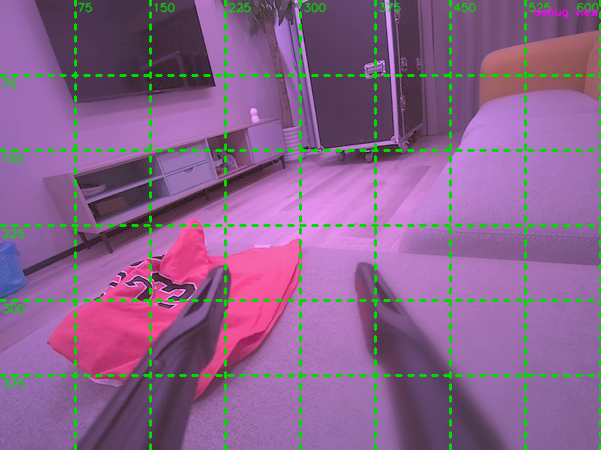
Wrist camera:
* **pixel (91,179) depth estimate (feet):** 6
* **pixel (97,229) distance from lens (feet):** 6
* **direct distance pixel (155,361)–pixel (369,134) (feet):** 9
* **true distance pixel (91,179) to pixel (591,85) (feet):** 10
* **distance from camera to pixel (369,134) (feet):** 9
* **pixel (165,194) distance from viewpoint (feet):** 7
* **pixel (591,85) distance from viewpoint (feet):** 6
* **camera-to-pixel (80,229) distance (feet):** 6
